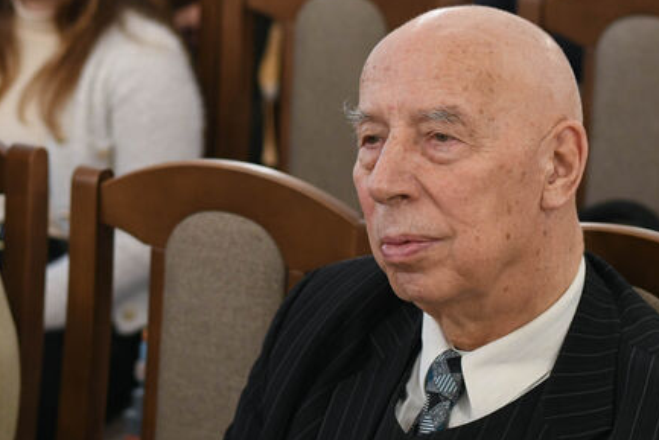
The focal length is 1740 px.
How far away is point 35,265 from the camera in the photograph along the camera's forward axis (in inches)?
78.3

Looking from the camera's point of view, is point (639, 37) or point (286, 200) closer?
point (286, 200)

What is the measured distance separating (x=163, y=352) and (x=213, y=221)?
0.53ft

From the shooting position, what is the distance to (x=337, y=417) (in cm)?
151

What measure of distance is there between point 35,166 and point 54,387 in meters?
0.47

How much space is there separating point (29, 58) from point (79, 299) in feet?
2.86

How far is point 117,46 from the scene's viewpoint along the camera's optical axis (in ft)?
8.61

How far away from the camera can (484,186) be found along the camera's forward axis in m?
1.37

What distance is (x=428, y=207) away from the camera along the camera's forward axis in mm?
1377

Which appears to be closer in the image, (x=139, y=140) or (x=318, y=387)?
(x=318, y=387)

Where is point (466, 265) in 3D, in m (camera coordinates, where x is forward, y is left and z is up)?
(1.38, -0.11, -0.04)

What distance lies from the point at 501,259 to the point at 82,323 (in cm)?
70

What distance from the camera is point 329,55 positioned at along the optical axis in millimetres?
2586

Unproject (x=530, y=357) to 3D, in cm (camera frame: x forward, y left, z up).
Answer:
(142, -16, -11)

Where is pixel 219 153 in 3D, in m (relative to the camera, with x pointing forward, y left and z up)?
(2.71, 0.17, 0.10)

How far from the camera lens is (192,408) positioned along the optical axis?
6.12ft

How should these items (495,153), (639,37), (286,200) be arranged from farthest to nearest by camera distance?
(639,37) > (286,200) > (495,153)

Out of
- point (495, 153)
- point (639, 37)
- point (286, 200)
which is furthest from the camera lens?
point (639, 37)

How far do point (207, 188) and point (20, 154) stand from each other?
0.28m

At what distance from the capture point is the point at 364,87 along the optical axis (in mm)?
1431

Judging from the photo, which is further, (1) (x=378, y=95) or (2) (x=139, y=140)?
(2) (x=139, y=140)

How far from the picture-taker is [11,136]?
8.72 feet

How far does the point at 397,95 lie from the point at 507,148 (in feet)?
0.33
